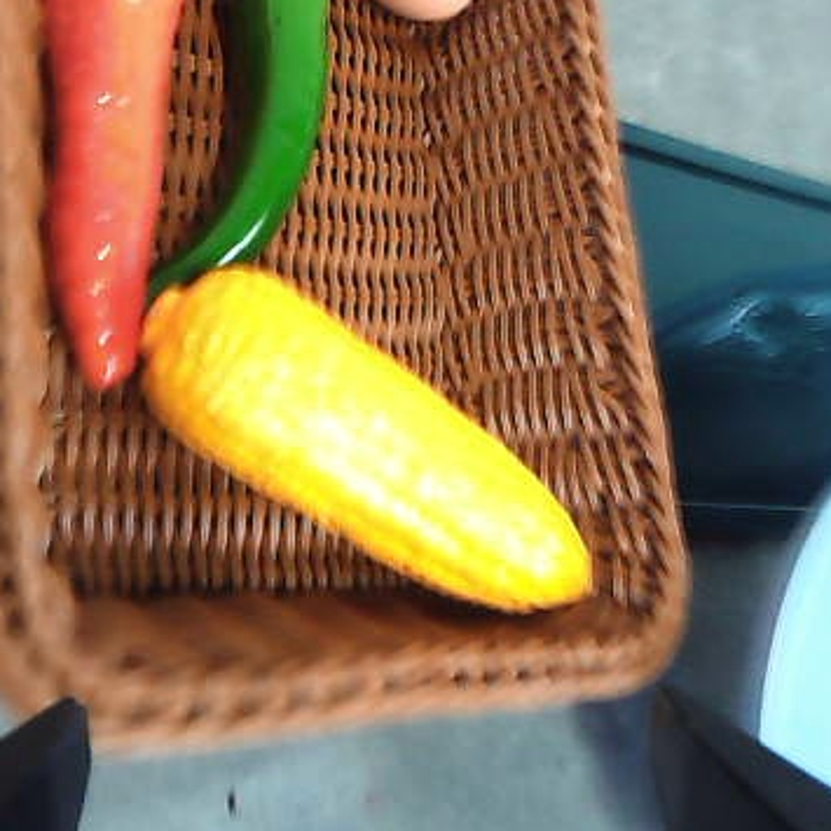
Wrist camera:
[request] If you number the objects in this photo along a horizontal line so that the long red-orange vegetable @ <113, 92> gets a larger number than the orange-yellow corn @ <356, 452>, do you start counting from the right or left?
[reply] right
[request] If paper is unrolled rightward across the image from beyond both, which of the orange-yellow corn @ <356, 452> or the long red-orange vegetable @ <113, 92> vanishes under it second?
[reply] the orange-yellow corn
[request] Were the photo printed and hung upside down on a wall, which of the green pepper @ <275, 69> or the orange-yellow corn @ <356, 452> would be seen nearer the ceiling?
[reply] the orange-yellow corn
